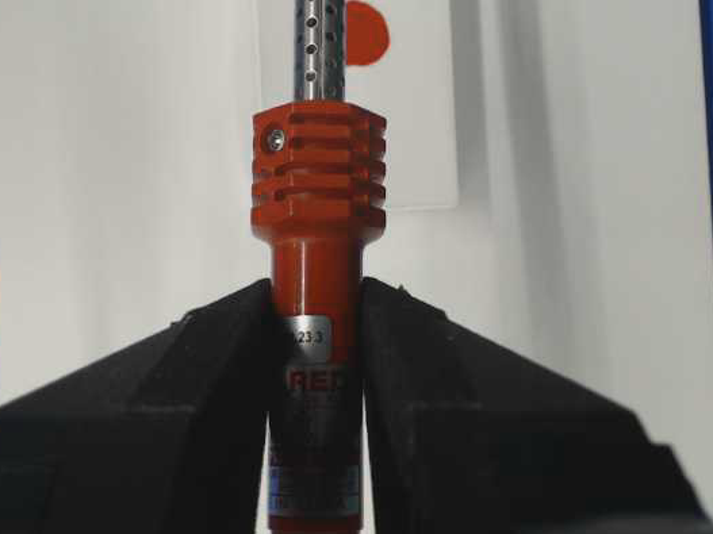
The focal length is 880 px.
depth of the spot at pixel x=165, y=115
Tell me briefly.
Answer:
Looks like 256 mm.
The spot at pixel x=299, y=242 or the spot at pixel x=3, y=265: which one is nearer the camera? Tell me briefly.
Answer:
The spot at pixel x=299, y=242 is the nearer one.
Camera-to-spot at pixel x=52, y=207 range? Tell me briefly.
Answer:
Looks like 252 mm.
